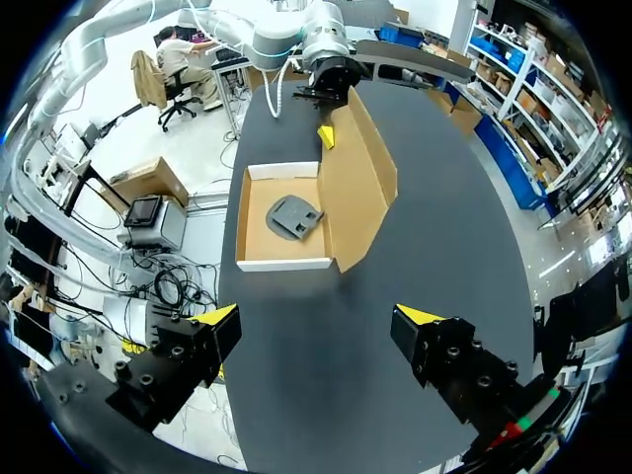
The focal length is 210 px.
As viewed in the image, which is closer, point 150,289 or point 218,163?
point 150,289

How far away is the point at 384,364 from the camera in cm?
26.9

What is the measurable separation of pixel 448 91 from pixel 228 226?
2775mm

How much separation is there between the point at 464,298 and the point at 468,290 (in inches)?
0.77

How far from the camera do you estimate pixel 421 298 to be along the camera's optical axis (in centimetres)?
31.4

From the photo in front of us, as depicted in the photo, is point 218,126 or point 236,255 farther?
point 218,126

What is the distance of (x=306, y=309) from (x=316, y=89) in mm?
367

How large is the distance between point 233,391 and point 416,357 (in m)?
0.313

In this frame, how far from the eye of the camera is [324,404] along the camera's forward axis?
9.54 inches

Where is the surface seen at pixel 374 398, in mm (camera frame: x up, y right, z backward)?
(-252, 88, -245)

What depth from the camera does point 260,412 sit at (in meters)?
0.232

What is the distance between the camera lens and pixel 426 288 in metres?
0.320

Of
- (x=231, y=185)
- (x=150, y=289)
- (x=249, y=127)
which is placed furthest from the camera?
(x=150, y=289)

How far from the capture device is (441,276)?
1.080ft

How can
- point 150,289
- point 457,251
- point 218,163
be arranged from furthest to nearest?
point 218,163, point 150,289, point 457,251

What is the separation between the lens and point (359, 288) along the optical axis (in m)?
0.321

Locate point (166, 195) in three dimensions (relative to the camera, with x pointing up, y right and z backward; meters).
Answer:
(0.275, -0.980, -1.059)

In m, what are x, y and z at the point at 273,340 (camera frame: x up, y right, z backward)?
(-0.156, -0.069, -0.284)

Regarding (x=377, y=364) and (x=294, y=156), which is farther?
(x=294, y=156)

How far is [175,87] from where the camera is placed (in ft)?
4.571

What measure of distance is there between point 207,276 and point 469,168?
3.993 ft

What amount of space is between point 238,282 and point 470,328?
12.76 inches

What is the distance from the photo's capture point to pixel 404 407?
23.4 cm
